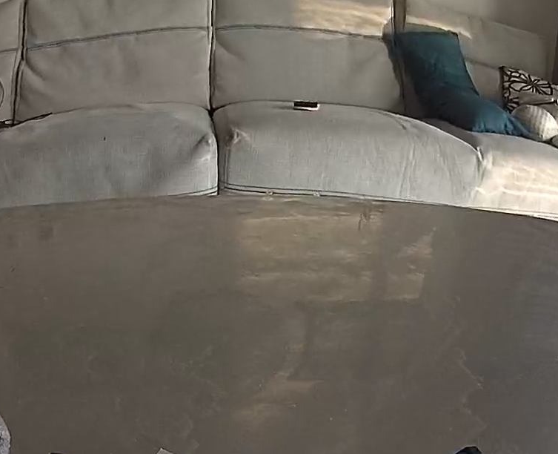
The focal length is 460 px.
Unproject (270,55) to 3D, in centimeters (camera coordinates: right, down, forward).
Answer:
(-2.6, -64.6, 162.0)

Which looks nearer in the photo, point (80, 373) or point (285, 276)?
point (80, 373)

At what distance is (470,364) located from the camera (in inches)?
11.08

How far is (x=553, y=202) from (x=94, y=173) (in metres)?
1.343

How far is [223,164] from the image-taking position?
3.742 feet

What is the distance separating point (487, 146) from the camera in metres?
1.273

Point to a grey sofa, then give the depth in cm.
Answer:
[191,127], 114.6 cm

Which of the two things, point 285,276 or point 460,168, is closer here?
point 285,276

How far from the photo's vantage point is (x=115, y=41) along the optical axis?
1523 millimetres

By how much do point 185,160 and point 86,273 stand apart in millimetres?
764

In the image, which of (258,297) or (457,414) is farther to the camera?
(258,297)

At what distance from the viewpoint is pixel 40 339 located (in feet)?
0.916

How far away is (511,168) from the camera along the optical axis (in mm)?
1244

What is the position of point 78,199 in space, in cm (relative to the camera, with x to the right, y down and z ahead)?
(-48.8, -8.7, 105.5)

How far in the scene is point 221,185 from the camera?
1156 mm

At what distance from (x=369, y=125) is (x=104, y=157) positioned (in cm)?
68.9

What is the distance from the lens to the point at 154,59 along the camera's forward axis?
61.05 inches

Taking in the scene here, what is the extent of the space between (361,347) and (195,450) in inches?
5.37
